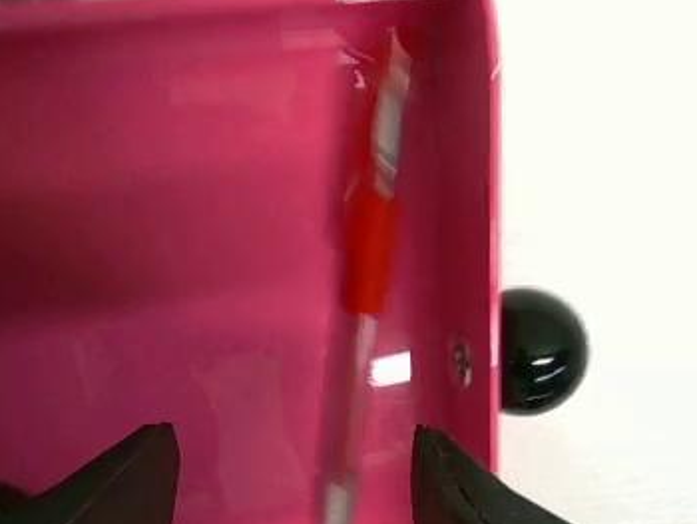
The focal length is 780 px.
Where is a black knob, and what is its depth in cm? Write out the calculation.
Pixel: (542, 333)
Opposite edges: (543, 291), (543, 411)
Size in the image = 411 - 291 = 120 px
Actual size ≈ 2.8 cm
Depth = focal length * actual size / size in the image = 780 * 2.8 / 120 = 18.2 cm
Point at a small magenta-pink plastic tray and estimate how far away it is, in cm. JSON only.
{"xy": [130, 156], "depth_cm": 17.0}
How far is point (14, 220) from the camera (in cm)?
17.5
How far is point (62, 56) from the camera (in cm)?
15.8
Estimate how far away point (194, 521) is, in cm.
21.2
